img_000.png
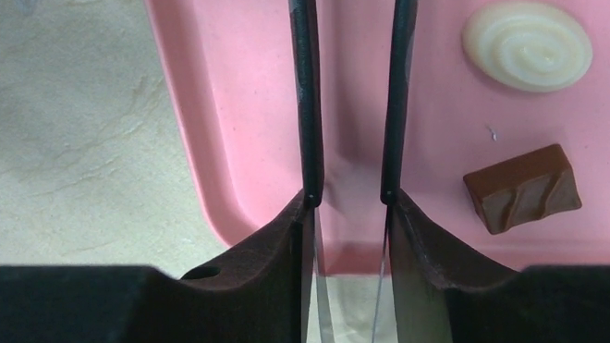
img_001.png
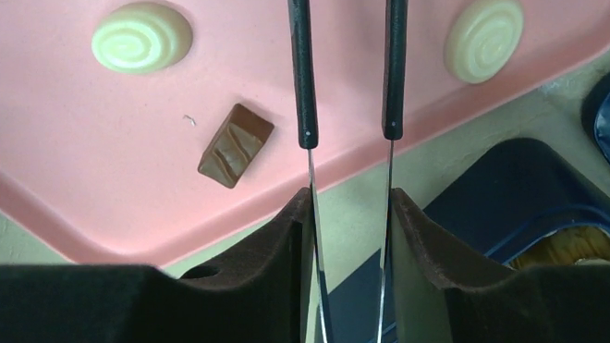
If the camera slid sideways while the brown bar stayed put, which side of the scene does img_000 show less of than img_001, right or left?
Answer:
right
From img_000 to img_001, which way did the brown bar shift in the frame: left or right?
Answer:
left
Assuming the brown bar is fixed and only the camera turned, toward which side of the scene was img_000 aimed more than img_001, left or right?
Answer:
left
